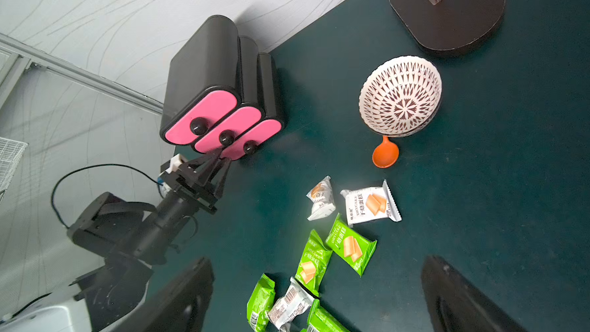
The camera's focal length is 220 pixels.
**Nudging the orange spoon at (x=386, y=152) so it sits nearer the image's vertical centre line means moving it which way, left or right?
A: left
B: right**
A

**With x increasing rightward, is the step dx from the patterned bowl at (x=399, y=98) to the image centre positive?
A: yes
B: no**
B

**Plotting raw top-origin pixel (x, y) centers on a standard y-up chart, which point sits nearer the chart's bottom, the white biscuit-printed packet at (x=370, y=204) or the orange spoon at (x=386, y=152)?
A: the orange spoon
B: the white biscuit-printed packet**
A

